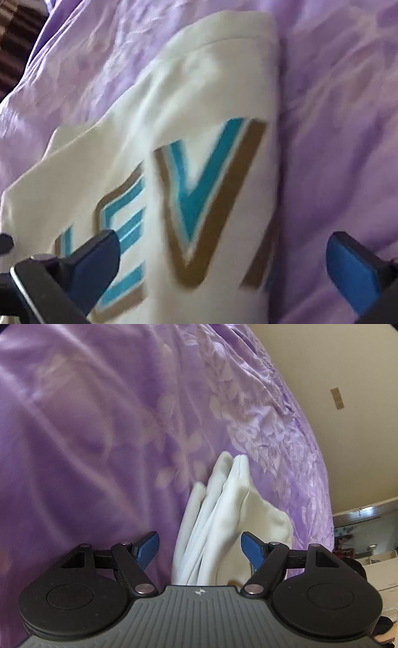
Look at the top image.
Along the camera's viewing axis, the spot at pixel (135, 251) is 19.8 centimeters out.
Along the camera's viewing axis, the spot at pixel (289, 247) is 17.9 centimeters out.
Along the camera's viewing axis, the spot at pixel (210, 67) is 21.9 centimeters out.
